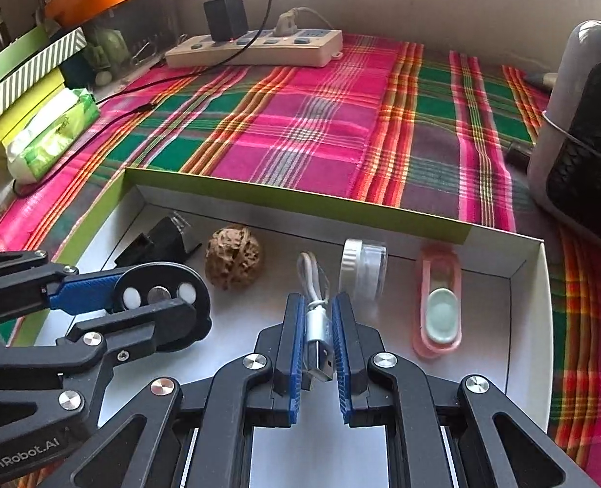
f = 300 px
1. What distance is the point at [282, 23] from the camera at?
Roughly 29.7 centimetres.
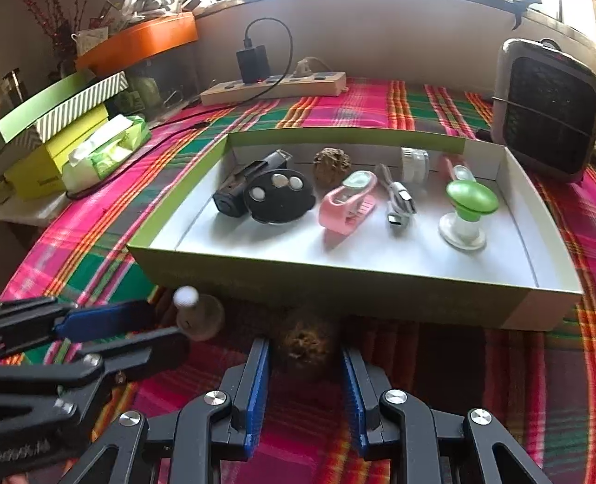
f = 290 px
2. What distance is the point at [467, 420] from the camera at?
Roughly 5.8 centimetres.
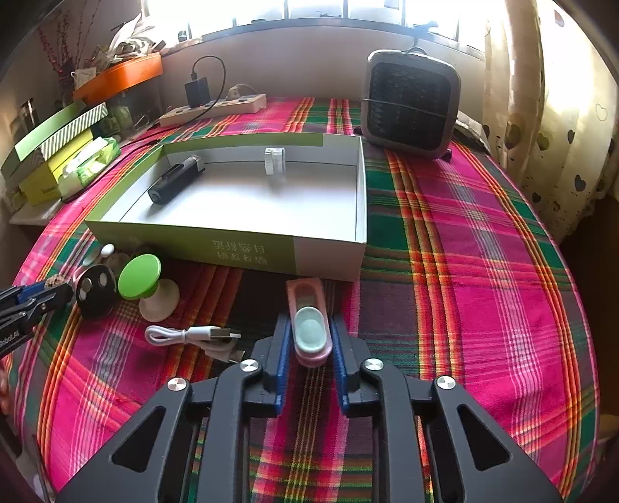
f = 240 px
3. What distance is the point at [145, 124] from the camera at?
Roughly 46.9 centimetres.
